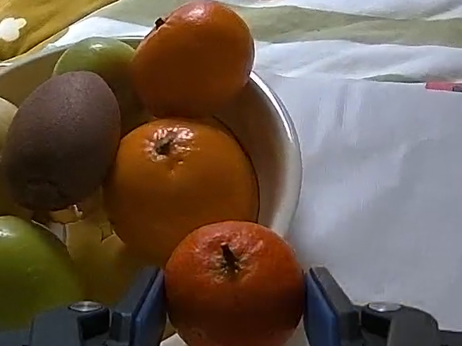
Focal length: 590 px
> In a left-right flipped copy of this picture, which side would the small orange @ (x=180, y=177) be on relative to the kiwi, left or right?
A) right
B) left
B) left
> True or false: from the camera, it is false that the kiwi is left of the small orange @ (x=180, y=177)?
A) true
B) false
B) false
